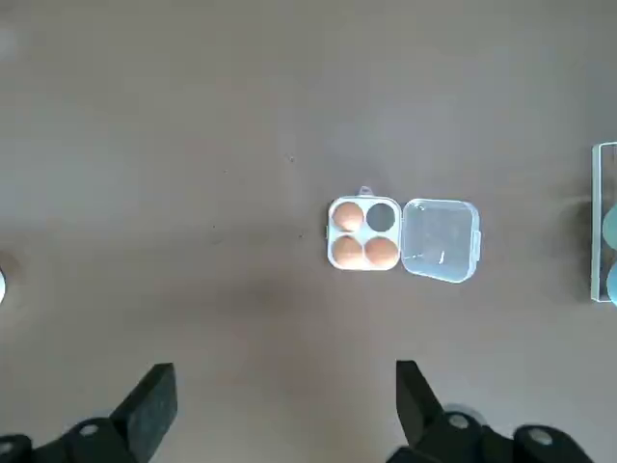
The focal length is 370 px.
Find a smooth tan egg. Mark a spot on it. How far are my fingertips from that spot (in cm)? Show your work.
Where the fingertips would meet: pixel (289, 364), depth ≈ 15.6 cm
Smooth tan egg: pixel (348, 256), depth ≈ 51.7 cm
Forward = object depth − fingertip depth = 51.7 − 15.6 = 36.1 cm
Right of the fingertips ≈ 6.2 cm
Down from the fingertips ≈ -2.3 cm
Total distance = √(forward² + right² + down²) = √(36.1² + 6.2² + (-2.3)²) = 36.7 cm
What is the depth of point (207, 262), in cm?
57.2
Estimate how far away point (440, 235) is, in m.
0.494
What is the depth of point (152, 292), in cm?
58.1
